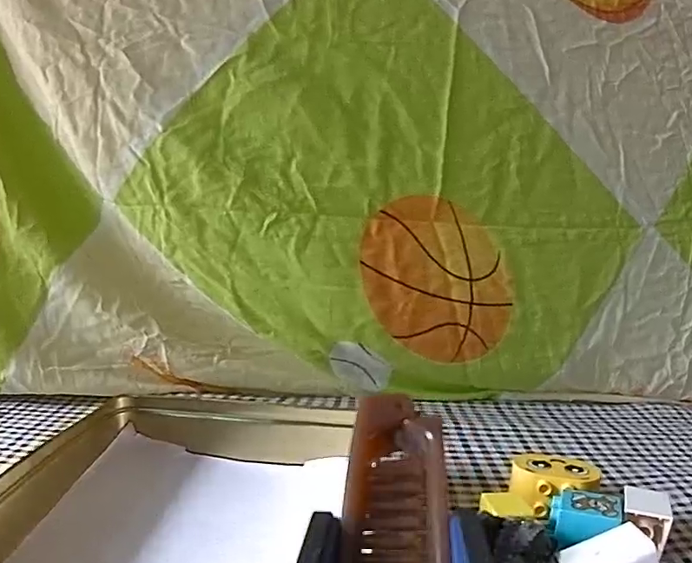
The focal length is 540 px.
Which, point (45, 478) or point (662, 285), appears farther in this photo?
point (662, 285)

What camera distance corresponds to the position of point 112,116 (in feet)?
1.484

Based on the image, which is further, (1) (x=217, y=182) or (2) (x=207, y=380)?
(2) (x=207, y=380)

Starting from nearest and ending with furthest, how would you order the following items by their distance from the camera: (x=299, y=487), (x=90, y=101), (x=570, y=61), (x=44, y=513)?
(x=44, y=513), (x=299, y=487), (x=90, y=101), (x=570, y=61)

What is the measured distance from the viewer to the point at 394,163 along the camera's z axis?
48.3 cm

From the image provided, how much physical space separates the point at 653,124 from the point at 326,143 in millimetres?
360

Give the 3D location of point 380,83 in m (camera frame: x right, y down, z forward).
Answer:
(0.029, -0.187, 0.475)

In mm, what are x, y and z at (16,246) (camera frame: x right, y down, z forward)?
(-330, -52, 460)

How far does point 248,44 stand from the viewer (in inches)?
18.00

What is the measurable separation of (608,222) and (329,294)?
30.0 cm

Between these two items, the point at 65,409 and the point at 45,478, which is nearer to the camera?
the point at 45,478

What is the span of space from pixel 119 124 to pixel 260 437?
316 millimetres

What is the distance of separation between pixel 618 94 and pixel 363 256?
33.4 centimetres

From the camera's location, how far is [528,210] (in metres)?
0.501

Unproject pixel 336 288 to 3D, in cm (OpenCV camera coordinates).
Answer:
(-0.9, 0.7, 49.0)

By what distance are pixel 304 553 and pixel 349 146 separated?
422mm

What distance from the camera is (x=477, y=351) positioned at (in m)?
0.509

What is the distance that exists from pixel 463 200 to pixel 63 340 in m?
0.413

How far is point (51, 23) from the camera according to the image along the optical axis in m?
0.429

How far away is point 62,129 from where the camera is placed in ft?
1.493

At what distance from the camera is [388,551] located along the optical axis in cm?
10.3

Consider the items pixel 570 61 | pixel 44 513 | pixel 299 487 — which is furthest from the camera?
pixel 570 61

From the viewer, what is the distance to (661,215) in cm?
51.7
